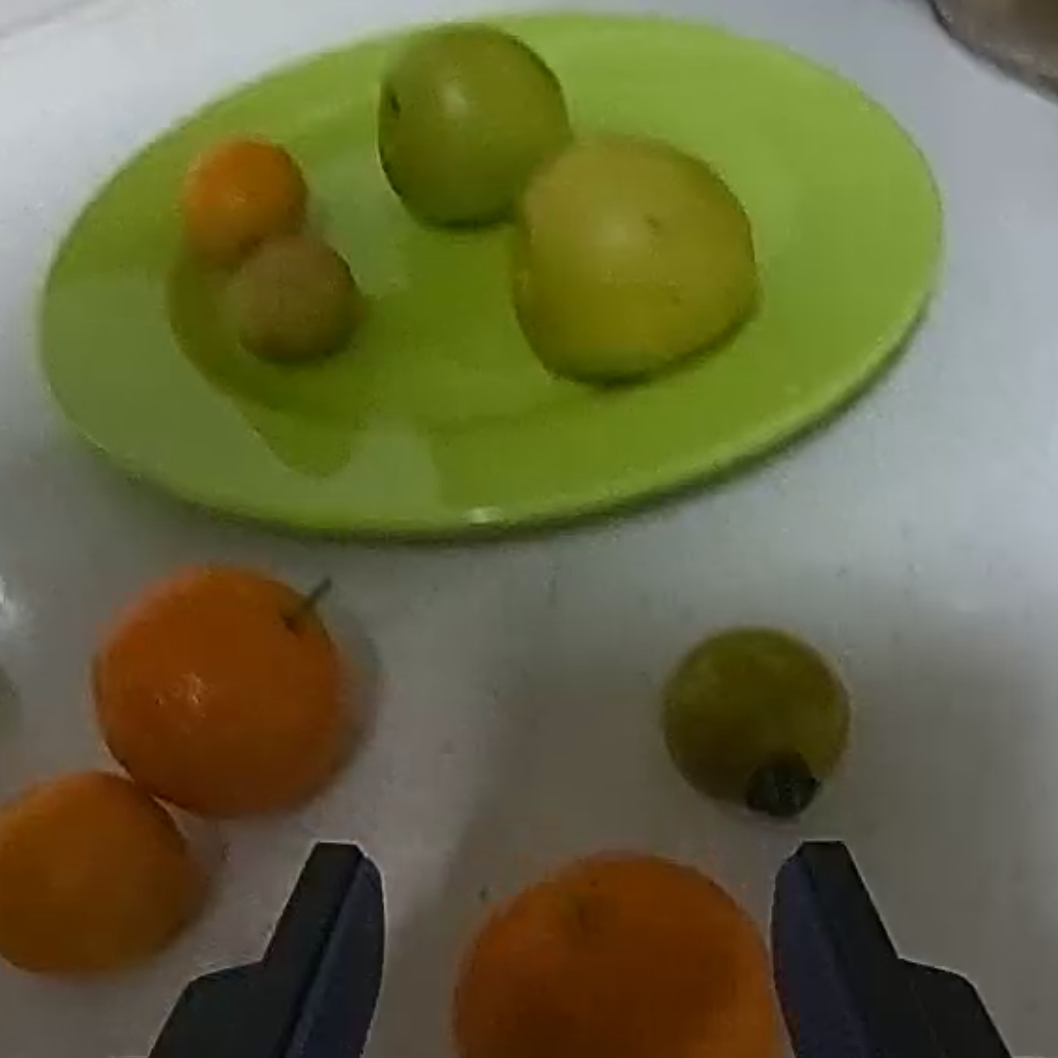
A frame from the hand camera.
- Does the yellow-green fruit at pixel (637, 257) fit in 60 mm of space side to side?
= Yes.
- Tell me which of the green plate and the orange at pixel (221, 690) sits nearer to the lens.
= orange
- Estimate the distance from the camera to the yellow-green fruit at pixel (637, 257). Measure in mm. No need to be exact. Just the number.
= 211
